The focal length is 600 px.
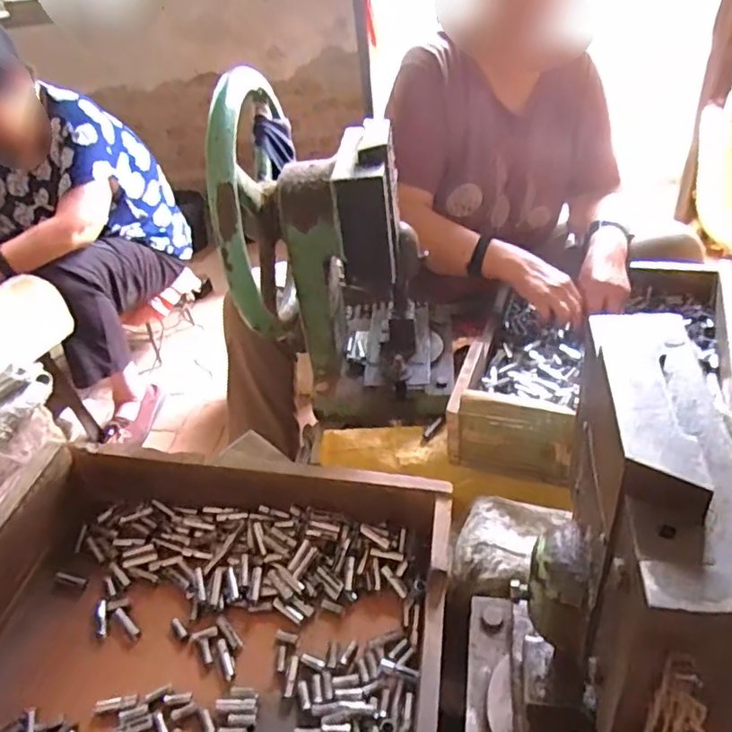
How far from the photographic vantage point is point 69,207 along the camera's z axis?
1.432m

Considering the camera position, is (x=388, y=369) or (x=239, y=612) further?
(x=388, y=369)

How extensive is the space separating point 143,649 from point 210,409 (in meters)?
1.083

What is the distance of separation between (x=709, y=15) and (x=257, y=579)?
92.53 inches

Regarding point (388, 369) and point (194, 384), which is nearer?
point (388, 369)

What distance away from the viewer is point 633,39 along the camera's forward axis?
2.179m

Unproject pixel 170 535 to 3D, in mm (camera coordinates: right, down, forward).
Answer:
(-229, 199, 704)

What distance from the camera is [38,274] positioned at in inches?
52.46

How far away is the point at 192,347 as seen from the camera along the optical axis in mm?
2002

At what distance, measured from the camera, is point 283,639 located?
609 millimetres

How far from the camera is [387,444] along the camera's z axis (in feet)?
2.881

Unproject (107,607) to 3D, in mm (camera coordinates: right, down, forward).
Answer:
(-274, 256, 635)

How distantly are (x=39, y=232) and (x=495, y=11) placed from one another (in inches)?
64.13

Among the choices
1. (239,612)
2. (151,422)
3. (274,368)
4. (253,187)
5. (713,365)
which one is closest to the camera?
(239,612)

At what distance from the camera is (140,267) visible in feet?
5.421

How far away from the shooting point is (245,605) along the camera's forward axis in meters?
0.636

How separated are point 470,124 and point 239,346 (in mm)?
597

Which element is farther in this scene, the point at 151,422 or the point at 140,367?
the point at 140,367

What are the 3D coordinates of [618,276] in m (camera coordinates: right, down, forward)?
(0.407, -0.144, 0.966)

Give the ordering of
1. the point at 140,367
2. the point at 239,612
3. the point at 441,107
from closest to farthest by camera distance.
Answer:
the point at 239,612 → the point at 441,107 → the point at 140,367

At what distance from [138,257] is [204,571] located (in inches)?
47.09

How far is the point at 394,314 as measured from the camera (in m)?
0.941

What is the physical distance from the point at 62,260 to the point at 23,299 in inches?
7.12
